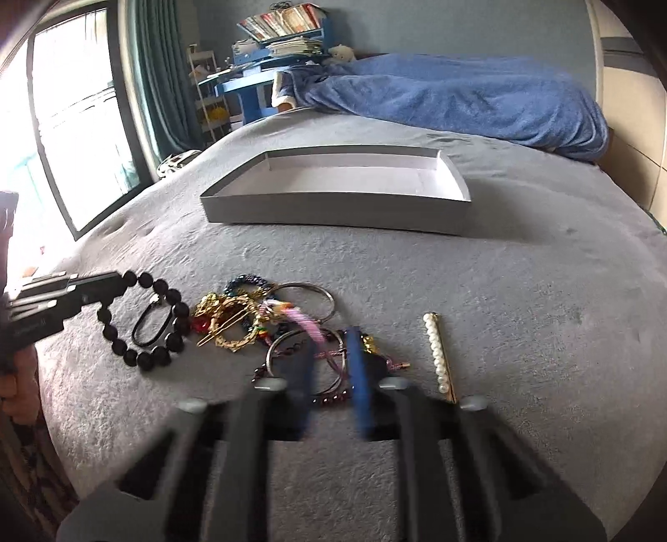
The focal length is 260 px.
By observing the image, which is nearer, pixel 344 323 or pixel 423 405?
pixel 423 405

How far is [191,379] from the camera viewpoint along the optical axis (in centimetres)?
13.8

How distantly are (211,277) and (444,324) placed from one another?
193mm

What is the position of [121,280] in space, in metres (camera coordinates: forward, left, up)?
(0.150, 0.161, -0.005)

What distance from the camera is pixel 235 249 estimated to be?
0.24 m

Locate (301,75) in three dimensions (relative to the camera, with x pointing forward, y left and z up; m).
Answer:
(0.892, 0.128, 0.889)

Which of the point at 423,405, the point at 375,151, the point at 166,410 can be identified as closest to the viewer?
the point at 423,405

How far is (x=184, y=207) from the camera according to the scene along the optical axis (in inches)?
13.95

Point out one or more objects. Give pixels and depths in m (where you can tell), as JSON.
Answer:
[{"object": "empty grey box", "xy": [334, 217], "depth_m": 0.245}, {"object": "pearl hair clip", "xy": [436, 350], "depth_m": 0.139}, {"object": "window", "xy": [79, 121]}]

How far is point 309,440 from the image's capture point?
0.11 m

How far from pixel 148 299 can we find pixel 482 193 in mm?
423

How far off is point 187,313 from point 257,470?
0.16 meters

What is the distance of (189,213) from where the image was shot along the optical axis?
331mm

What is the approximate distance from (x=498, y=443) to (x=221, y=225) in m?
0.32

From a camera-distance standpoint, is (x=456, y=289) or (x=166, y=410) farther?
(x=456, y=289)

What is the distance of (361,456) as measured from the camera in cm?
10.0

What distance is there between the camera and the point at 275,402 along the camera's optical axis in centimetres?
7.0

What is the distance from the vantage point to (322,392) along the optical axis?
129 mm
